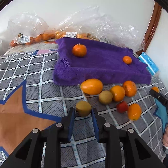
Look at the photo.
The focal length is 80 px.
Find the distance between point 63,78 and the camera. 14.5cm
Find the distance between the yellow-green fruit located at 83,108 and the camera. 10.9cm
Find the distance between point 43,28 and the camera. 25.8cm
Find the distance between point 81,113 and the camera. 11.1cm
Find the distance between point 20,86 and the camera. 12.5cm
